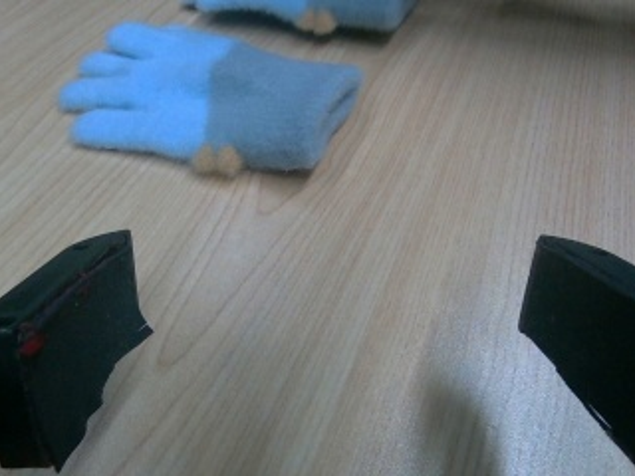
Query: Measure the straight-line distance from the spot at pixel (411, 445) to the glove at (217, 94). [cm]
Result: 14.0 cm
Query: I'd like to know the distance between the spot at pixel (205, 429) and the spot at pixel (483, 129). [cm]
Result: 15.0 cm
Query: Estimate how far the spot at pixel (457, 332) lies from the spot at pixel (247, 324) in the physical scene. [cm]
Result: 6.0 cm
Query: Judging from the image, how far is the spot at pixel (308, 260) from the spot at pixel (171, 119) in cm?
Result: 8.0 cm
